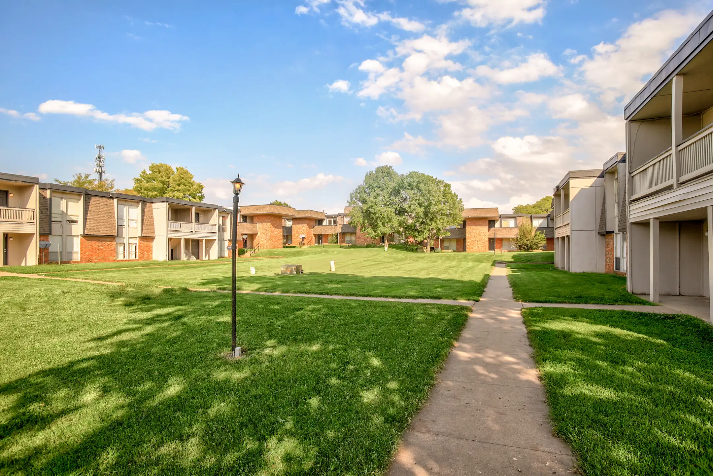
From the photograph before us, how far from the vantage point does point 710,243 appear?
693 centimetres

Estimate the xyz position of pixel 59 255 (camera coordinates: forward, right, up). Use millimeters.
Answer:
(25562, -21433, -1250)

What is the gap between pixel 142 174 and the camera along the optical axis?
48969 millimetres

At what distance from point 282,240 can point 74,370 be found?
45.3m

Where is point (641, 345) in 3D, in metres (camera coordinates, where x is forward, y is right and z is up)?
(5.68, 4.57, -1.72)

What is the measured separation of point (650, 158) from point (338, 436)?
41.7ft

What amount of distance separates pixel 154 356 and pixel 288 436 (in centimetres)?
333

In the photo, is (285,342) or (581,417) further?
(285,342)

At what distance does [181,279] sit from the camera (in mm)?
16906

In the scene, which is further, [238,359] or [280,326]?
[280,326]

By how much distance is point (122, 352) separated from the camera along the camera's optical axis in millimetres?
5555

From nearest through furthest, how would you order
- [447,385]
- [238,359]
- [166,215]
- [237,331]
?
[447,385] < [238,359] < [237,331] < [166,215]

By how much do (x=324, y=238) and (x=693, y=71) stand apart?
55.8m

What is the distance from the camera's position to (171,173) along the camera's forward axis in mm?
49938

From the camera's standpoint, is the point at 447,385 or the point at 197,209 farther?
the point at 197,209

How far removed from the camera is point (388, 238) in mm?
54250

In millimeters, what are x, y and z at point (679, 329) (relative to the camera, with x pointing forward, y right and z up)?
(6602, 6021, -1700)

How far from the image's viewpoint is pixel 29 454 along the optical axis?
115 inches

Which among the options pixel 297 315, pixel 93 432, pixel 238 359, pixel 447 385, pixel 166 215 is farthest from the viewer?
pixel 166 215

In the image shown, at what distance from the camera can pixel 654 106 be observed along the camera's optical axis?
33.9ft

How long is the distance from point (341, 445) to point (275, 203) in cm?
7920

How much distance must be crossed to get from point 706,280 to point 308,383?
12.4 metres

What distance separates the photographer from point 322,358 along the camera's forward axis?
5.26 metres
